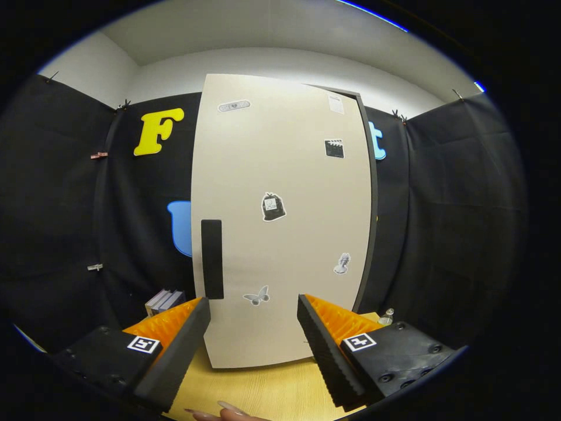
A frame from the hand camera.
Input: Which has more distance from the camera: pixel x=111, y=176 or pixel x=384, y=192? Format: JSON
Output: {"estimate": "pixel x=384, y=192"}
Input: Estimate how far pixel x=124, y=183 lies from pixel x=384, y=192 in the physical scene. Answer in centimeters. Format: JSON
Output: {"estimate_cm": 145.7}
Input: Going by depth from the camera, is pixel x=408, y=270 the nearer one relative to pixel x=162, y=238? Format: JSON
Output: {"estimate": false}
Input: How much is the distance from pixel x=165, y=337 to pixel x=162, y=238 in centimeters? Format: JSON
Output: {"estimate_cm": 89.8}
